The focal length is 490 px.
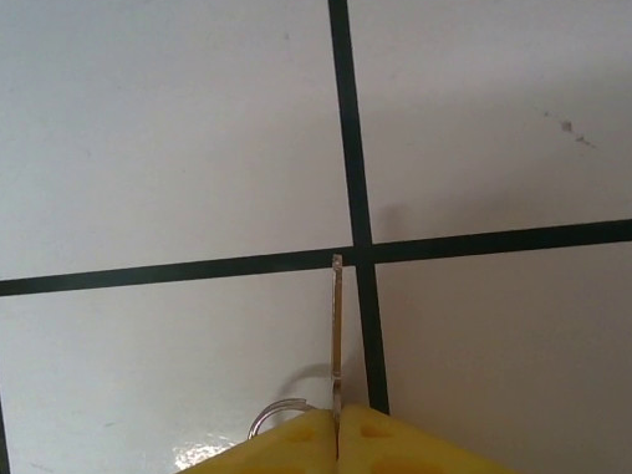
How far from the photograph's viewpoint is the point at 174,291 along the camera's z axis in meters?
0.11

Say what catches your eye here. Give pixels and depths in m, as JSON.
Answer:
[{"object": "key", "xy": [336, 325], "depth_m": 0.099}]

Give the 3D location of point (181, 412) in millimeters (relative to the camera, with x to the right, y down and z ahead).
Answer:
(-31, 40, 111)

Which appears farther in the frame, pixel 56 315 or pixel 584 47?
pixel 56 315

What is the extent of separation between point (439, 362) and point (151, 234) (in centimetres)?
6.8

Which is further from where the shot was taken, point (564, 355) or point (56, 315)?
point (56, 315)

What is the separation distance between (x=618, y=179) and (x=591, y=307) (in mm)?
23

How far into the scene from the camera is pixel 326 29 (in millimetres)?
99

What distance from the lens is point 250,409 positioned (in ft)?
0.35

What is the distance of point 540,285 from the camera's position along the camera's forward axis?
9.0cm

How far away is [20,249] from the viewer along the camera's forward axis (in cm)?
12.2

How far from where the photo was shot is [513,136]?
0.09 metres

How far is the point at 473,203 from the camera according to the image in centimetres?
9.3

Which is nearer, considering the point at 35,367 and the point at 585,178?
the point at 585,178

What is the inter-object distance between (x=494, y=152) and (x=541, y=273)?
0.02m

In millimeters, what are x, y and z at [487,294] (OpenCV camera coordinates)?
(33, 11, 92)

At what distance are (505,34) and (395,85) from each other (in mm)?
22

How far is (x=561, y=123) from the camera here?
3.47 inches
